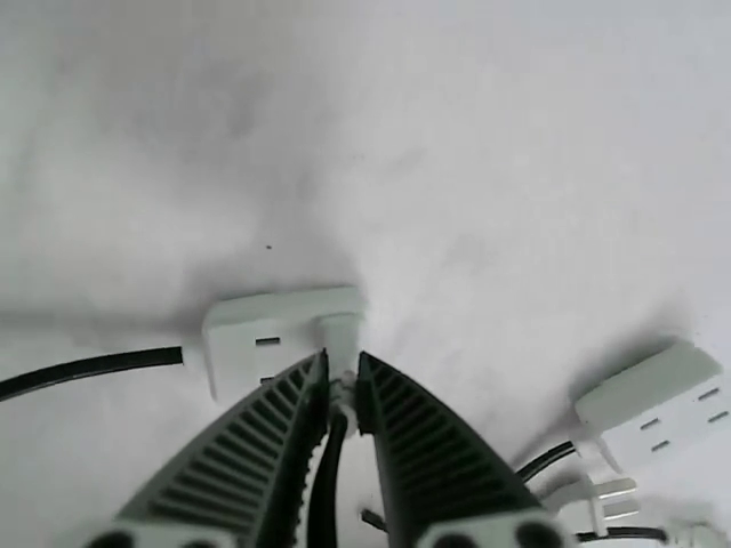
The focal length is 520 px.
the point at <190, 490> z-depth = 0.08 m
range to the point at <418, 169> = 0.15 m
the socket seen at <280, 330> distance from lens = 0.15 m
